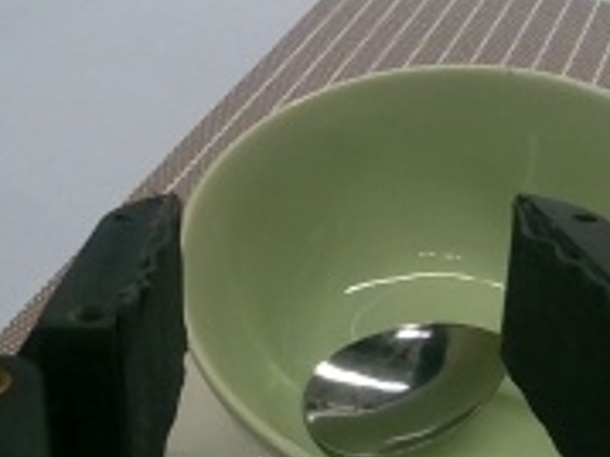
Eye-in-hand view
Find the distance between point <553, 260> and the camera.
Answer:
Maybe 8.9 cm.
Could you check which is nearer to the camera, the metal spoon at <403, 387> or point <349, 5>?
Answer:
The metal spoon at <403, 387> is closer.
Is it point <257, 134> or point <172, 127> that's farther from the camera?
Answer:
Point <172, 127>, it's more distant.
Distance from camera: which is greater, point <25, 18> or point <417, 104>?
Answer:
Point <25, 18>, by depth.
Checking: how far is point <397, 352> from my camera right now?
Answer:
About 18.0 cm.
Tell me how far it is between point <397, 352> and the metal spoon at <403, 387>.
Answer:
Somewhere around 1.0 cm.
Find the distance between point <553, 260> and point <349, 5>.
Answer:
~30.1 cm
